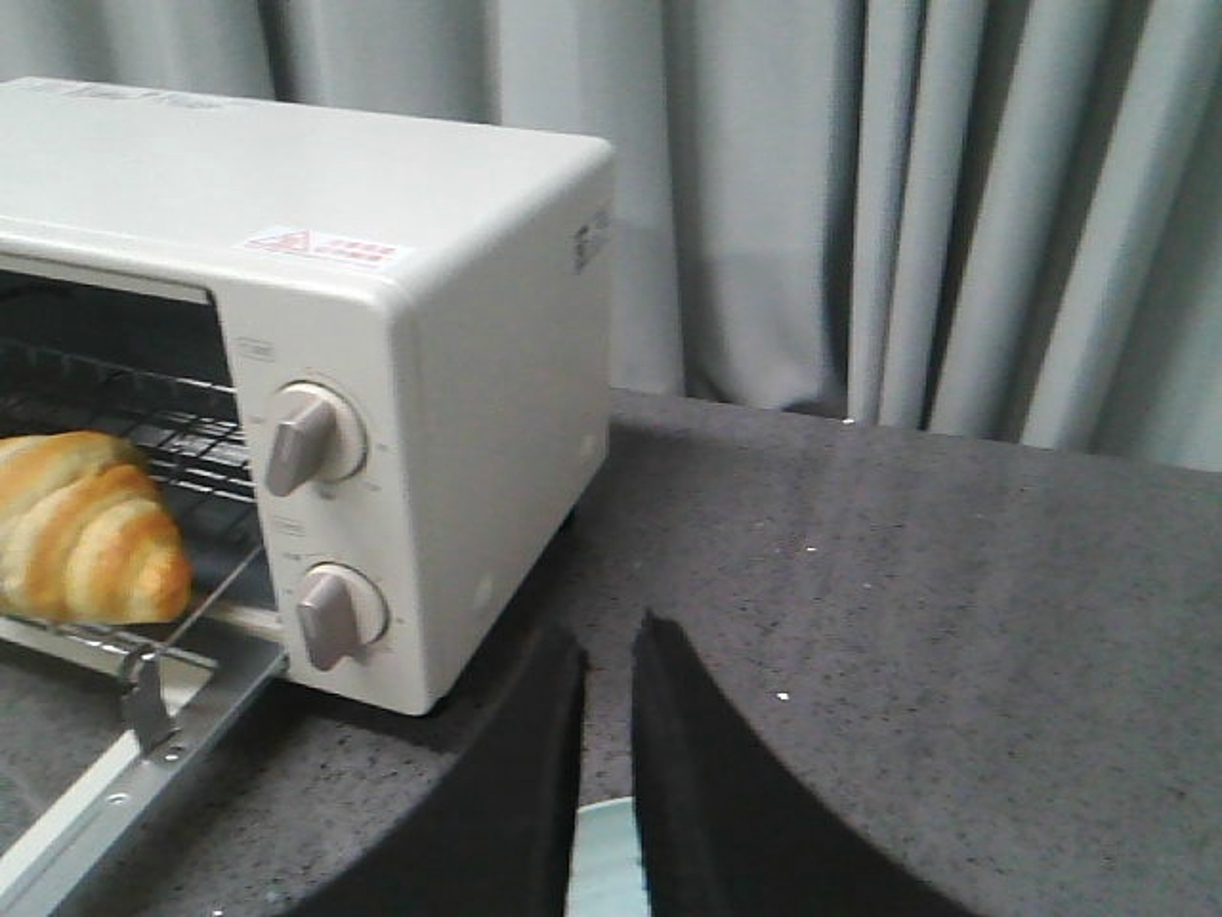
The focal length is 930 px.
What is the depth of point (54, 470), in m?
0.341
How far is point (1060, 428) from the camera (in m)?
0.602
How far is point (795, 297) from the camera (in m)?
0.629
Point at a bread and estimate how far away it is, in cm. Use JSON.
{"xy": [90, 543], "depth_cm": 33.0}
